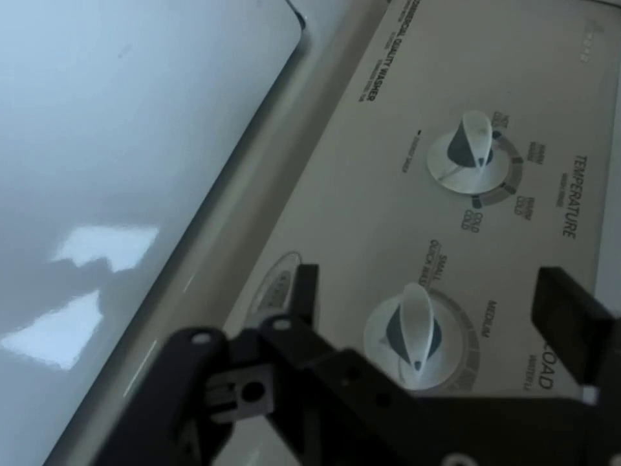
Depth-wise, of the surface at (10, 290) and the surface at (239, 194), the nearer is the surface at (10, 290).
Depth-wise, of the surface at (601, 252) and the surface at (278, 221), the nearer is the surface at (601, 252).
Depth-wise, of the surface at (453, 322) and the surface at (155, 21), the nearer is the surface at (453, 322).
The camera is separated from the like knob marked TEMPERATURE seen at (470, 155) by 8.1 inches.
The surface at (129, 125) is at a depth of 8.4 inches.
